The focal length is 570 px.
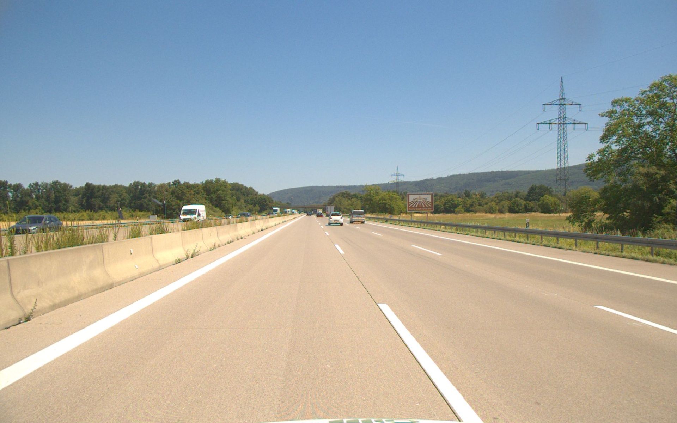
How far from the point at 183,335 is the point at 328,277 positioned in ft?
22.4

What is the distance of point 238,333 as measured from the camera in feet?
23.9

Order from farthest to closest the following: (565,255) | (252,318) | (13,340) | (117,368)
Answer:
(565,255) → (252,318) → (13,340) → (117,368)

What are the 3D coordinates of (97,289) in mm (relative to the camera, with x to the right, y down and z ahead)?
(-4483, 1418, 10364)

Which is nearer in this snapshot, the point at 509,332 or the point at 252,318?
the point at 509,332

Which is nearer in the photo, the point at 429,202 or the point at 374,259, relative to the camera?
the point at 374,259

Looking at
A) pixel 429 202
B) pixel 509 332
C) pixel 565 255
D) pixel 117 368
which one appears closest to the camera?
pixel 117 368

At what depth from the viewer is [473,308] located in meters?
9.37

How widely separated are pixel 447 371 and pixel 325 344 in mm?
1663

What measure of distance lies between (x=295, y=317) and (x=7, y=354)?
3680mm

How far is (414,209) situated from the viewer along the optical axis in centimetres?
7738

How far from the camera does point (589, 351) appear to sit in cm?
654

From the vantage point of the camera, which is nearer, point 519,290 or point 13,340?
point 13,340

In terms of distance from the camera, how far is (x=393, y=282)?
12.7 m

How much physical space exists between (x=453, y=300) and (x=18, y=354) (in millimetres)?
6894

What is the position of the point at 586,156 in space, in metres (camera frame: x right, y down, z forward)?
(16.29, -3.29, 38.22)

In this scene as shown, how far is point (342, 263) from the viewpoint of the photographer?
17231 mm

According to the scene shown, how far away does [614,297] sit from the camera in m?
10.8

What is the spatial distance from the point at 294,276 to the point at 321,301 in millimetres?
3769

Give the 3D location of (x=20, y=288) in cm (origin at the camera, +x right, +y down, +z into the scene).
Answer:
(-454, 107, 798)

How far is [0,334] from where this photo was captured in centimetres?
700

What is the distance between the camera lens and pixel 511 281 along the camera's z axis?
517 inches

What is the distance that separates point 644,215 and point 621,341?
3435 cm
